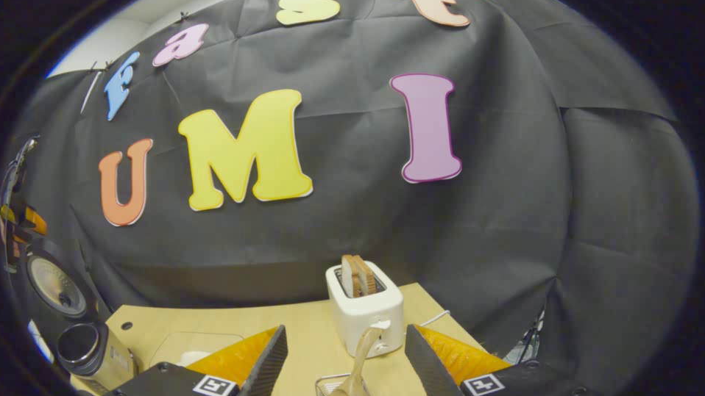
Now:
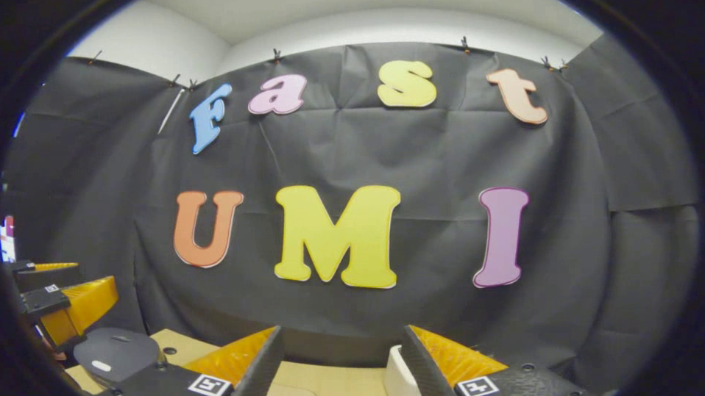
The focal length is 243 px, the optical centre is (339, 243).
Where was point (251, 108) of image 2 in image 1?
[155, 62]
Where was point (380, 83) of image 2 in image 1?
[280, 9]
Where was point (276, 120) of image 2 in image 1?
[177, 64]
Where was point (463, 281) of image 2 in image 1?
[391, 175]
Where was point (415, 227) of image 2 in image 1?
[323, 124]
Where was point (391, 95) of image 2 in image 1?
[291, 16]
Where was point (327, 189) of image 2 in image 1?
[226, 107]
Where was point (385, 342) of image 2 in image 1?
[319, 264]
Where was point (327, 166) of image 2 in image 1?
[225, 87]
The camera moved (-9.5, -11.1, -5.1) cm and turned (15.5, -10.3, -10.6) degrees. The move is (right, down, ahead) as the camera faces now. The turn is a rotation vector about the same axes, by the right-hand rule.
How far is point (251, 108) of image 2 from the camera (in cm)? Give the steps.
Same point in image 1: (155, 62)
Lens distortion: too large to triangulate
Depth ≈ 75.8 cm
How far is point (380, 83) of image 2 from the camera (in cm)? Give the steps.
Same point in image 1: (280, 9)
Lens distortion: too large to triangulate
Depth ≈ 66.2 cm
